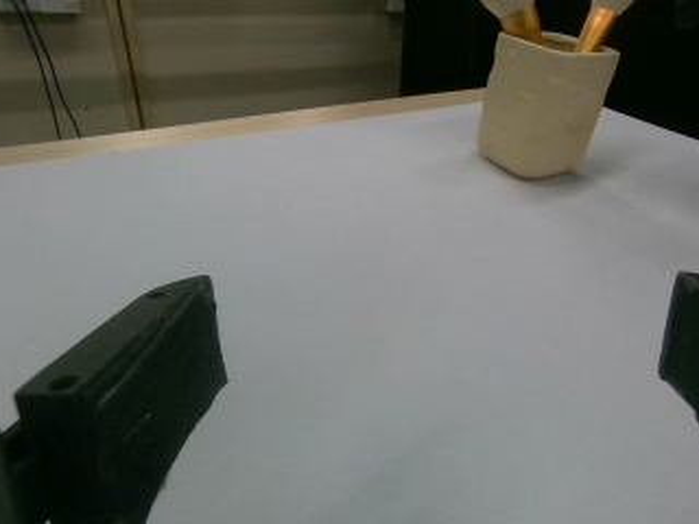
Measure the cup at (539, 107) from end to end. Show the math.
Actual size ≈ 13.7 cm
Edge pixels: (517, 176), (562, 36)
Size in the image = √((562 - 517)² + (176 - 36)²) = 147 px
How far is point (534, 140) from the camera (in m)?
0.39
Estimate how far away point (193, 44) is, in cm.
135.2
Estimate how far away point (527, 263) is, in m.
0.31
